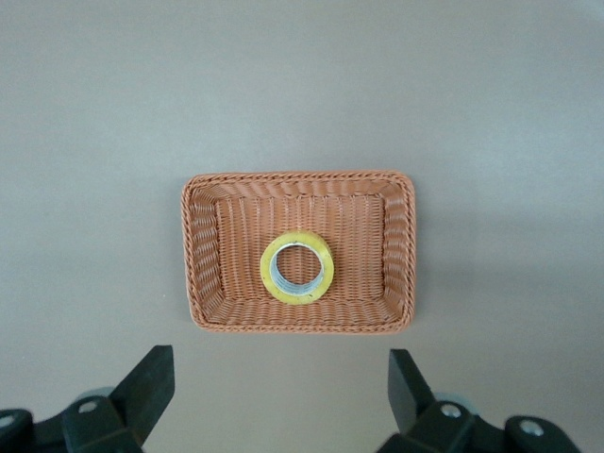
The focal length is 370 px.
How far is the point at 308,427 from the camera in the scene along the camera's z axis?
25.55 inches

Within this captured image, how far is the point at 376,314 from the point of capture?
581 mm

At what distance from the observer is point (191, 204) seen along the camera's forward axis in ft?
1.832

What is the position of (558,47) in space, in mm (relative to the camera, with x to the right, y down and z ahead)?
(377, -273, 540)

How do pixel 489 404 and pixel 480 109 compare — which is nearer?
pixel 480 109

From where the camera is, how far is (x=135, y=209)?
2.018 ft

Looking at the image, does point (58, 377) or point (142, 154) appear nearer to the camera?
point (142, 154)

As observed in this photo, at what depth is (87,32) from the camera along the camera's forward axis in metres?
0.581

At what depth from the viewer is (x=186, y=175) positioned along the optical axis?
60.2 cm

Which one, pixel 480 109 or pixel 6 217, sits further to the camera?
pixel 6 217

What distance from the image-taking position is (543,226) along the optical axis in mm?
580

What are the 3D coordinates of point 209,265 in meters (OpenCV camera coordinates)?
(-0.156, 0.057, 0.597)

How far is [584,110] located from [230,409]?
0.758 metres

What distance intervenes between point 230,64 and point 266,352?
0.481 metres

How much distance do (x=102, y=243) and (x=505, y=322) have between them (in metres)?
0.694

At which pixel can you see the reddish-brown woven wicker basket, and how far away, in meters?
[396,247], 0.560 meters

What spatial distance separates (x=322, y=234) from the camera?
0.599 metres

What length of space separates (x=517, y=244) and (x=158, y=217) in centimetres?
59.3
